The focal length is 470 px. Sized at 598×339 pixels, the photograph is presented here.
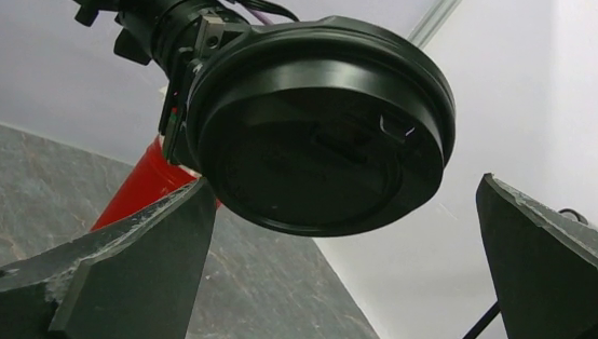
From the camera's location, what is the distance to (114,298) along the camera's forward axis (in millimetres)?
93

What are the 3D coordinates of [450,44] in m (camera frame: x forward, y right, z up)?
(0.903, 0.307, 0.252)

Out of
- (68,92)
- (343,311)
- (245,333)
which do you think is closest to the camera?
(245,333)

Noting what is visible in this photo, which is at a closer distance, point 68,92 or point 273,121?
point 273,121

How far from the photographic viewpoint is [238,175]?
15.9 cm

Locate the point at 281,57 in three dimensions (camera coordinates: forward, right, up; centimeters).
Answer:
(13.5, -0.5, 3.2)

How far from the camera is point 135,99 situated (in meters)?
0.79

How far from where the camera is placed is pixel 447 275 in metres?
0.79

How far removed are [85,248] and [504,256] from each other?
0.322 feet

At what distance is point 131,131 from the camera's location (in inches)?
32.19

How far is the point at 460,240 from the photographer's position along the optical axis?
0.79 m

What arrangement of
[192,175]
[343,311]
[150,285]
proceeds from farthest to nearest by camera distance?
[343,311] → [192,175] → [150,285]

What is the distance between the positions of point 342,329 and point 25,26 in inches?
25.11

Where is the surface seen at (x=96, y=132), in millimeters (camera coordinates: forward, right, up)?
(794, -326, 62)

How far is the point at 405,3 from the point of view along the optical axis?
0.90 meters

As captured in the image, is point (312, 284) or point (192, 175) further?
point (312, 284)

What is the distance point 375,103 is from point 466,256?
2.351 ft

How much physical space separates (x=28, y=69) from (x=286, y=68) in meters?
0.69

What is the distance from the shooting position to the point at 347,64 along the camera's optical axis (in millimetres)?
130

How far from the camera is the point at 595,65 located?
69.8 centimetres

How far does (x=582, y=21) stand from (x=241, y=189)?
31.42 inches

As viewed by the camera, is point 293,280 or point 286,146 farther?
point 293,280

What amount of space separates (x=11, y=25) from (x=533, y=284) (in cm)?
73.6
